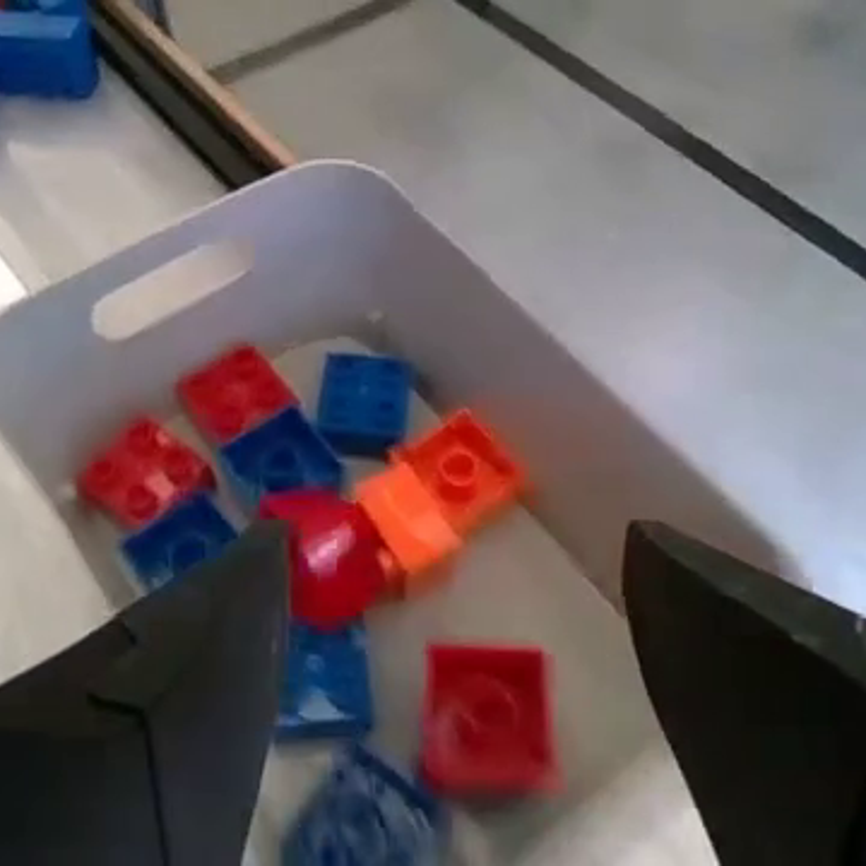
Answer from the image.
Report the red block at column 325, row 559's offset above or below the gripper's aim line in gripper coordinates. Down by 0.057 m.
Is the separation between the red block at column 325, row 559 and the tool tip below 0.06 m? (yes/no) No.
